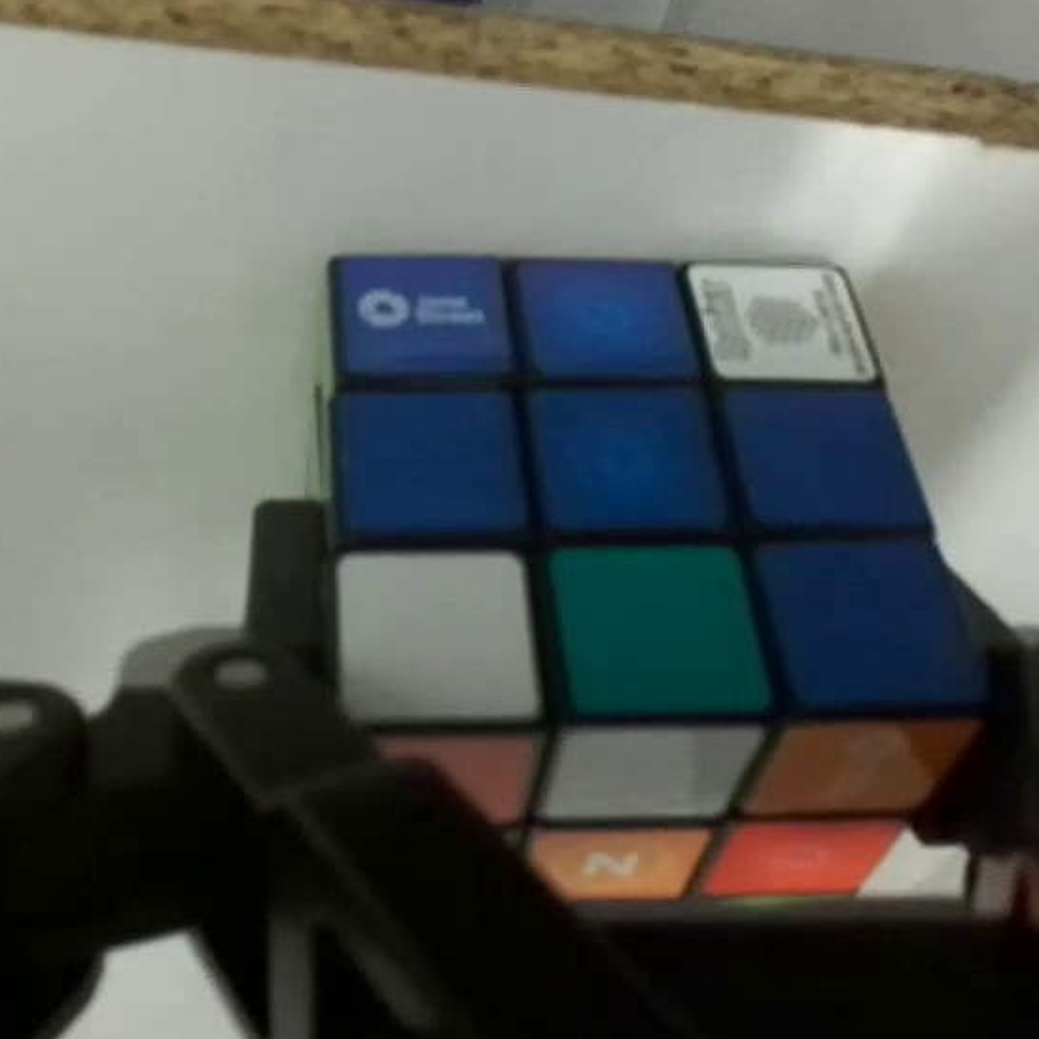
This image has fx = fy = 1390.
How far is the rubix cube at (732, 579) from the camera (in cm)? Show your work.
Physical span ≈ 6.0 cm
Edges: (332, 579), (950, 579)
Apparent span = 950 − 332 = 618 px
Distance from the camera = focal length × physical span / apparent span = 1390 × 6.0 / 618 = 13.5 cm
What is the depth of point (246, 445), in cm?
16.9
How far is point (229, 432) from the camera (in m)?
0.167
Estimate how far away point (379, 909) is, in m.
0.086
